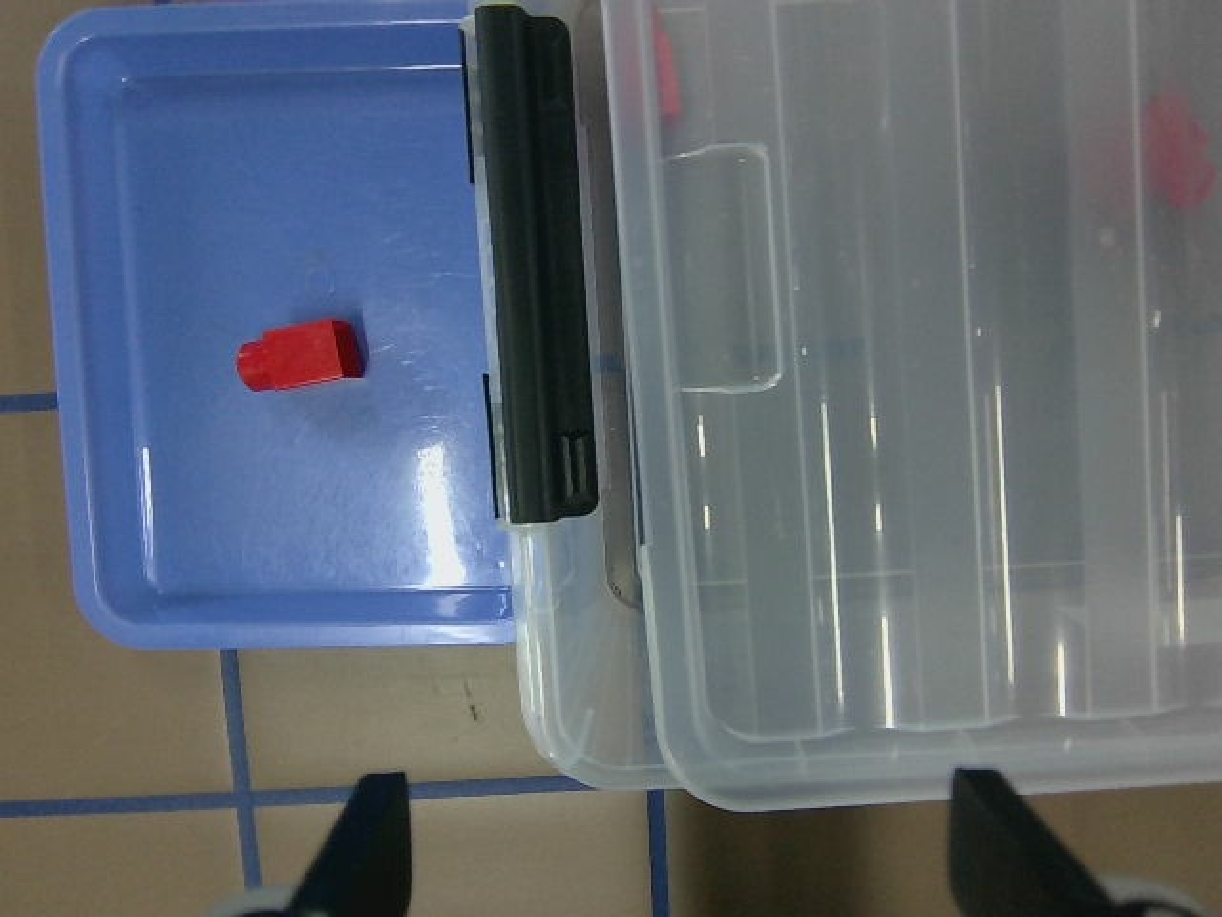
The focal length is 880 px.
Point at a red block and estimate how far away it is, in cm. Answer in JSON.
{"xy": [316, 352], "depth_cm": 45.5}
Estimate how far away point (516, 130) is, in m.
0.30
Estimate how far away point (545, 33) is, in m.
0.30
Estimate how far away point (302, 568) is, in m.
0.50
